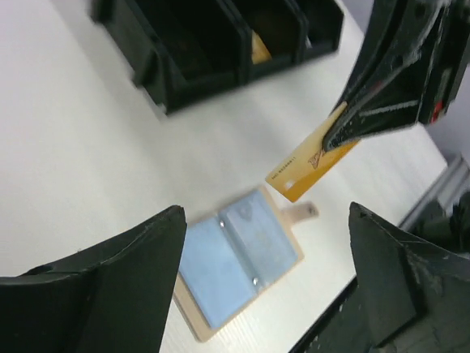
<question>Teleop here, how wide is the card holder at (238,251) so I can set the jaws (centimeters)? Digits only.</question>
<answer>10.2</answer>
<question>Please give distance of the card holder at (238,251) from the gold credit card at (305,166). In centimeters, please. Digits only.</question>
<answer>13.6</answer>
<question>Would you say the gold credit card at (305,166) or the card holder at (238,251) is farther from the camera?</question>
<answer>card holder</answer>
